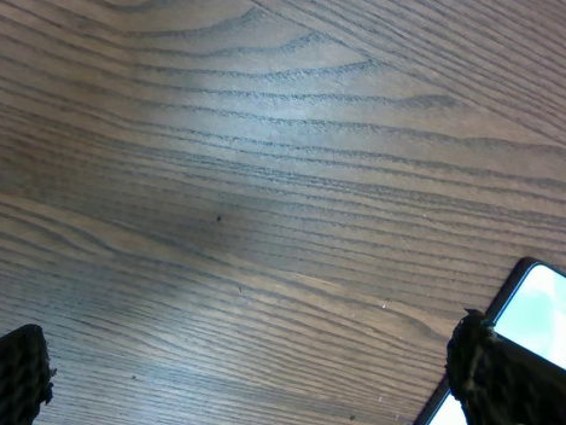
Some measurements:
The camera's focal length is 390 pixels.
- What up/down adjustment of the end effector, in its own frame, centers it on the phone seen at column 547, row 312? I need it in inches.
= down by 3.7
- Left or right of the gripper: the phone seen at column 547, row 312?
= right
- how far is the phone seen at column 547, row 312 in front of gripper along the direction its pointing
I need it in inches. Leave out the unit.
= 4.7
